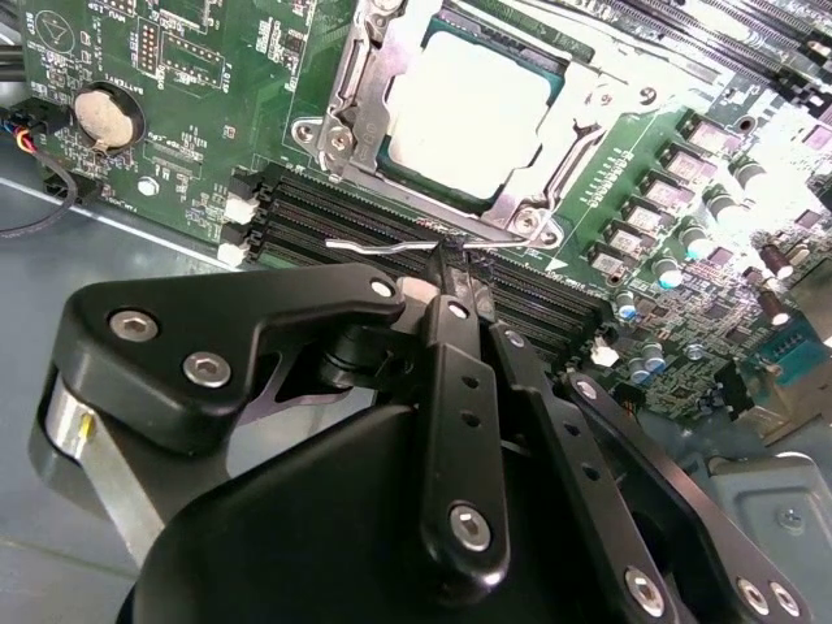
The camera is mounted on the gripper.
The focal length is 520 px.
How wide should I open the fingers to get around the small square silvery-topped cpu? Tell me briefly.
Just about 48 mm.
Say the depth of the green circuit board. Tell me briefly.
170 mm, roughly.
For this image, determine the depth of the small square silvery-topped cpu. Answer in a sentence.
The depth is 156 mm.
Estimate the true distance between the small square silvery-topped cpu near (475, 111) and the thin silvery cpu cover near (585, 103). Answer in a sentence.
I get 33 mm.
